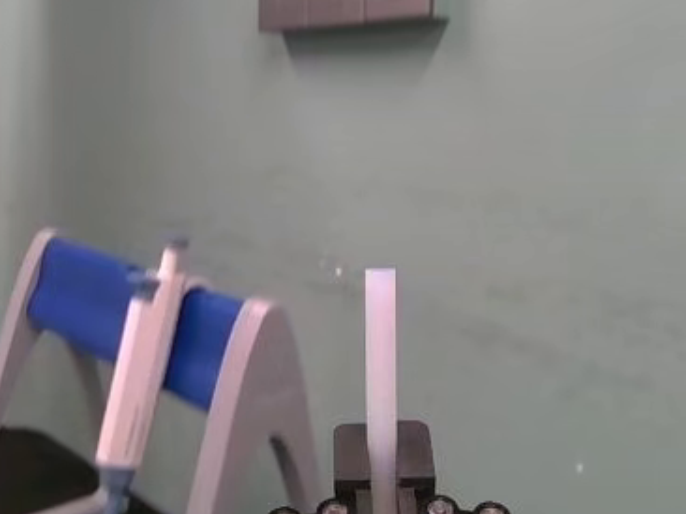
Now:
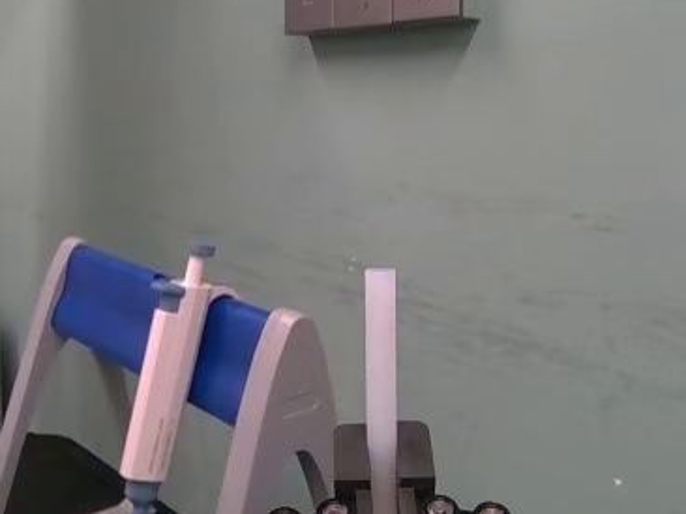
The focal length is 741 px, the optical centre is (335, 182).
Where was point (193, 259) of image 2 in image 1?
[169, 251]
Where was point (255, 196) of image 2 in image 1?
[229, 191]
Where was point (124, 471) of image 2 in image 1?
[99, 460]
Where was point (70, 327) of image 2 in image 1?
[44, 319]
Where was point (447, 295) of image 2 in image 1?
[416, 288]
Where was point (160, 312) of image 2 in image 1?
[135, 303]
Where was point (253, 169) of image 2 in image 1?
[227, 165]
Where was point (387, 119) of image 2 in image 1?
[358, 115]
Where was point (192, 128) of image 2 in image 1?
[165, 123]
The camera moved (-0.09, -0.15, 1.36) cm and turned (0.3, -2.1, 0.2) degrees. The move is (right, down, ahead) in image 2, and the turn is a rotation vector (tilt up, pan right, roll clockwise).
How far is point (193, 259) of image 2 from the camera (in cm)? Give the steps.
In image 1: (169, 251)
Lens distortion: small
Corrected for the turn = (169, 251) rotated by (-0.3, 2.1, -0.2) degrees = (197, 255)
Shift in x = 197 - 193 = 4 px, too small to triangulate
Depth by eye ≈ 46.0 cm
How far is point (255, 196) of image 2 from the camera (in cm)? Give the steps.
In image 1: (229, 191)
Lens distortion: small
Corrected for the turn = (229, 191) rotated by (-0.3, 2.1, -0.2) degrees = (257, 195)
Shift in x = 257 - 255 = 2 px, too small to triangulate
Depth by eye ≈ 100.8 cm
